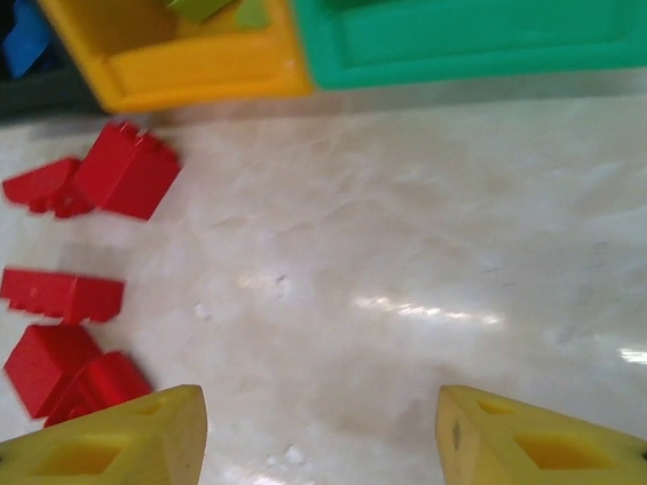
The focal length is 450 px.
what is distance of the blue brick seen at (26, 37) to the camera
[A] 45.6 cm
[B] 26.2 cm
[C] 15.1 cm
[B]
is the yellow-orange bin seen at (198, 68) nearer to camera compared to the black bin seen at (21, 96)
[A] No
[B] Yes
[B]
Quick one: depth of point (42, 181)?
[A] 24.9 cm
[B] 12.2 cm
[A]
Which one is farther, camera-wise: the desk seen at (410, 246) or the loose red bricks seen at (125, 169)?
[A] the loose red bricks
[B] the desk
[A]
